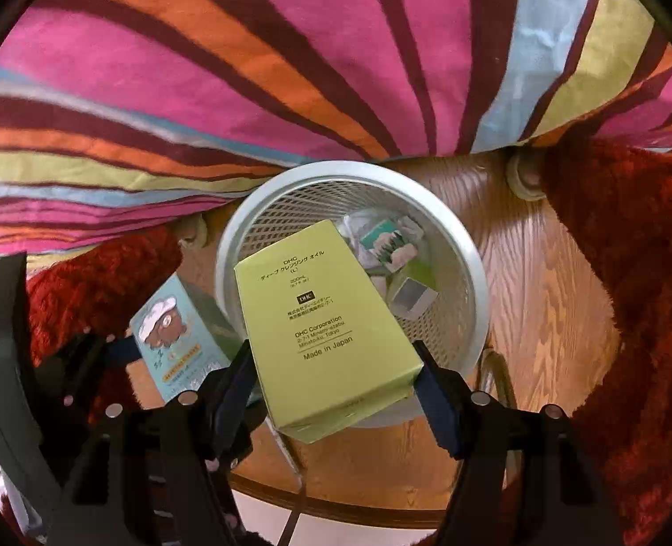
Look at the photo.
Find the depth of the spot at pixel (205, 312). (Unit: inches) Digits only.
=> 5.3
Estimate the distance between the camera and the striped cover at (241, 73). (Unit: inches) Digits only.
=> 2.9
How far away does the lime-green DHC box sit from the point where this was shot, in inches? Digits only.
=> 3.8
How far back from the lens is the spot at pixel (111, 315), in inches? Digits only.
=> 9.4
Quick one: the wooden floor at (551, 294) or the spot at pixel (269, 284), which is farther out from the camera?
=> wooden floor at (551, 294)
